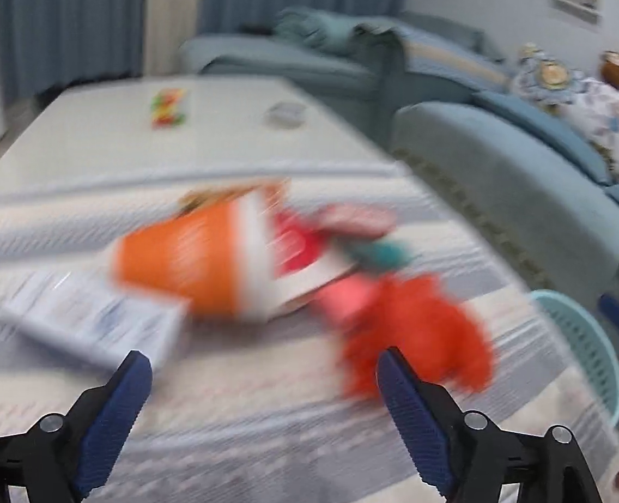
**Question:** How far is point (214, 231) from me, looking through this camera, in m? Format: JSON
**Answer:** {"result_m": 0.205}

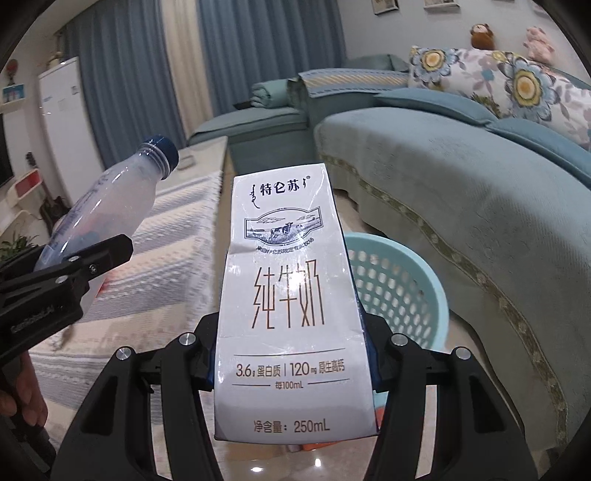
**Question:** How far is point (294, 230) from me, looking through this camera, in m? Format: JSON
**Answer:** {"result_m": 0.104}

